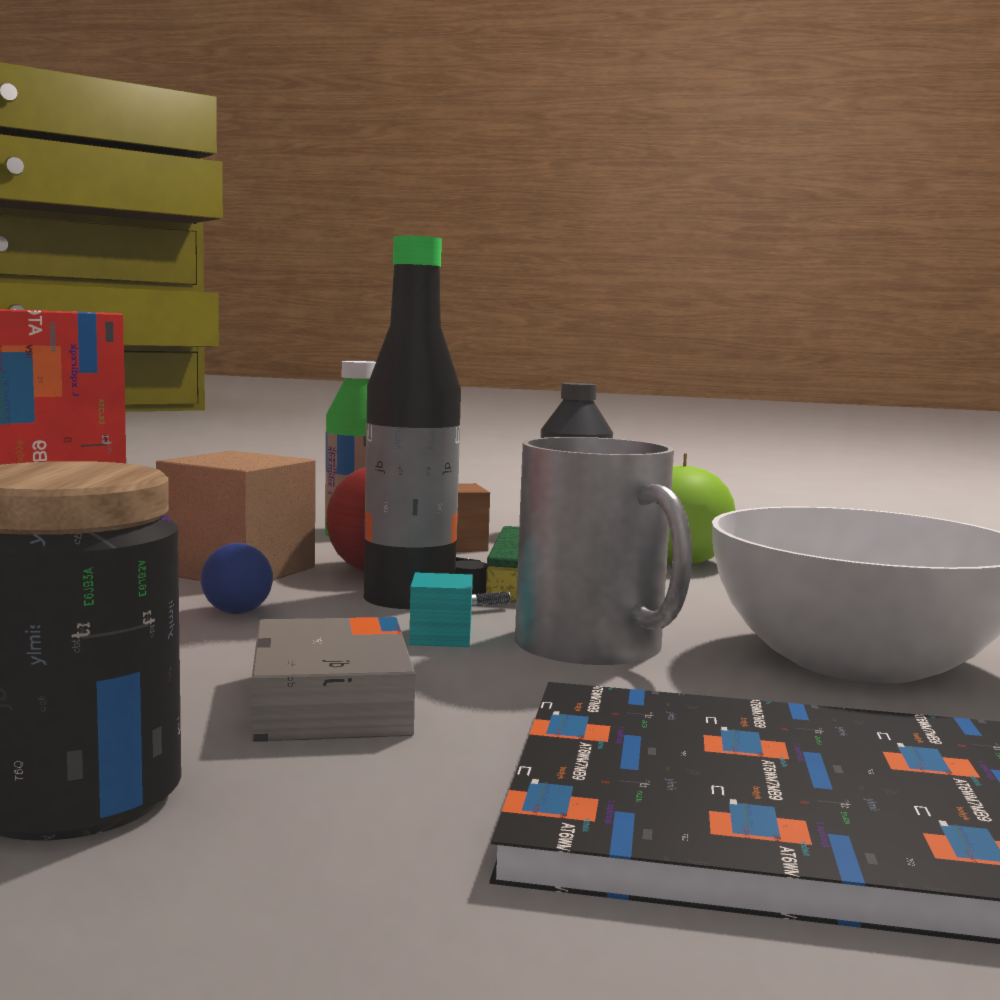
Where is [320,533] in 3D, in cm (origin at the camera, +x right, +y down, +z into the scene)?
(-15.2, 2.8, 89.6)

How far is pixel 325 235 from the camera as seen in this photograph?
9.895 feet

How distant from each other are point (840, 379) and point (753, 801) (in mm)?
2636

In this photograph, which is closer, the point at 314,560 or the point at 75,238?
the point at 314,560

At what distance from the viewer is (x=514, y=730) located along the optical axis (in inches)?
18.79

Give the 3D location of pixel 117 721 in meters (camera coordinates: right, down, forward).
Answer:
(-0.130, 0.076, 0.362)

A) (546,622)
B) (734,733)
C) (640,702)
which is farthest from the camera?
(546,622)

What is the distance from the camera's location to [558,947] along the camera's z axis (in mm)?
312

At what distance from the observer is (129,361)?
1883 mm

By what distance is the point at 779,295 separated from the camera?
111.78 inches

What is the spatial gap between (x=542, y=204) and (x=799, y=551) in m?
2.395

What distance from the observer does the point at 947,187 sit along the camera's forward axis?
8.957ft

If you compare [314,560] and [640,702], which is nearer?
[640,702]

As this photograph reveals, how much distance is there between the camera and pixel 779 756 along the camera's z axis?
16.57 inches

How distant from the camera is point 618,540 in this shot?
564mm

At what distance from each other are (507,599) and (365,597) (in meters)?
0.093

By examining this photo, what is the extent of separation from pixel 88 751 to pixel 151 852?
0.040 metres
